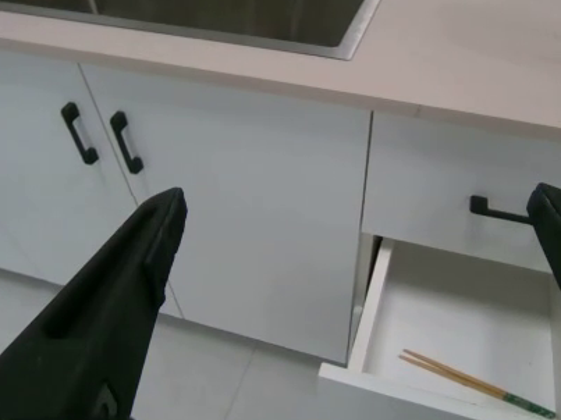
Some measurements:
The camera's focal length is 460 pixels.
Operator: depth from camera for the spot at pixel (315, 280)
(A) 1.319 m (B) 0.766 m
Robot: B
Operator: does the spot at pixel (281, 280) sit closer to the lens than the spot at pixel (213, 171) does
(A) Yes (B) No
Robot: B
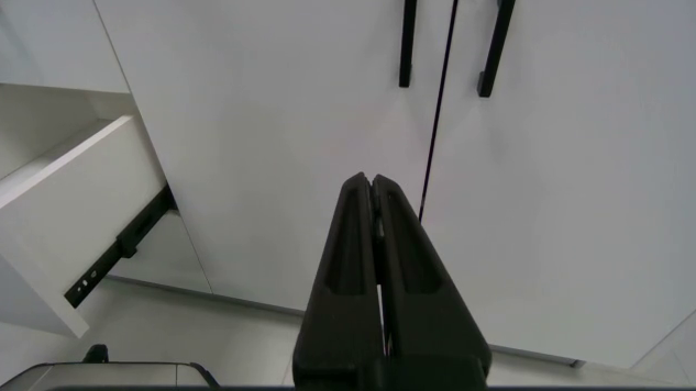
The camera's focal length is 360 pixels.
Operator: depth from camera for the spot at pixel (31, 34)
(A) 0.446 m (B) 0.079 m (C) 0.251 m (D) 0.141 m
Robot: A
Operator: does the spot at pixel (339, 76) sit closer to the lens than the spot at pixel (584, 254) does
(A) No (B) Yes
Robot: B
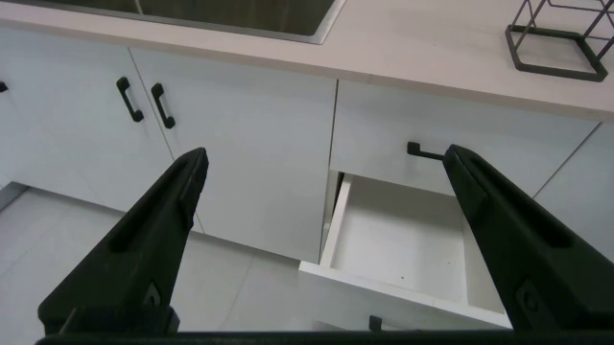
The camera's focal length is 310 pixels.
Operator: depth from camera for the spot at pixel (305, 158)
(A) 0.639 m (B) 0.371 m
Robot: A
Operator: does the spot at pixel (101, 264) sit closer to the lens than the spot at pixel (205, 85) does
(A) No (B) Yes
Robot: B
